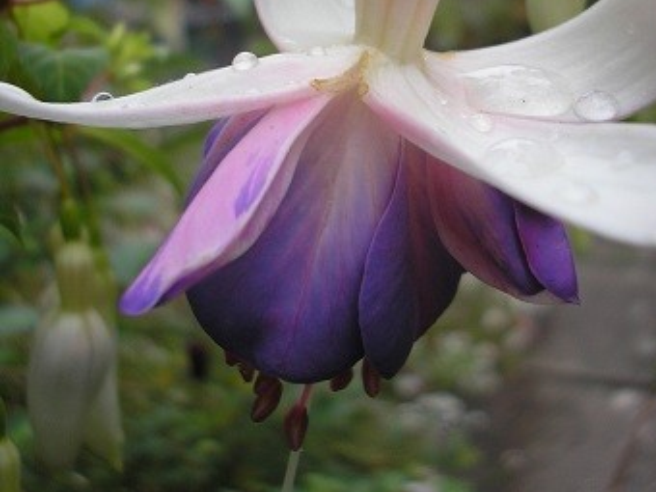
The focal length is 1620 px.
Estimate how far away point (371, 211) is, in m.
0.16
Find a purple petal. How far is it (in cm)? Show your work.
Location: (309, 255)
Edge pixels: (259, 369), (371, 116)
Span in the image = √((371 - 259)² + (369 - 116)²) = 277 px
True span ≈ 2.6 cm
Depth = focal length × true span / span in the image = 1620 × 2.6 / 277 = 15.2 cm
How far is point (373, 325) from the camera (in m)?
0.16
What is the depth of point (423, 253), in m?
0.16
